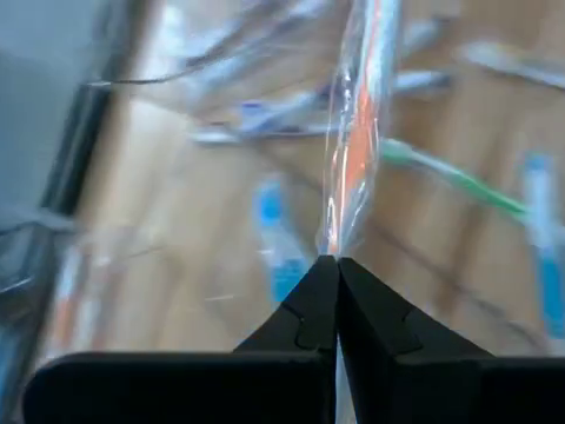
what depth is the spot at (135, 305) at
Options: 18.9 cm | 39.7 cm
39.7 cm

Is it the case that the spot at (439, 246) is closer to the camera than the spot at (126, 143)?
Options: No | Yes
Yes

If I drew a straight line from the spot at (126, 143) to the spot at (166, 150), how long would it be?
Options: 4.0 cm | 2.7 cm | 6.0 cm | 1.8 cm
6.0 cm

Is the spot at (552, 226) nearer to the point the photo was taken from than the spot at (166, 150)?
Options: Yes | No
Yes

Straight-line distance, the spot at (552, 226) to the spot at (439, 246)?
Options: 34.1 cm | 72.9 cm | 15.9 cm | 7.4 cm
7.4 cm

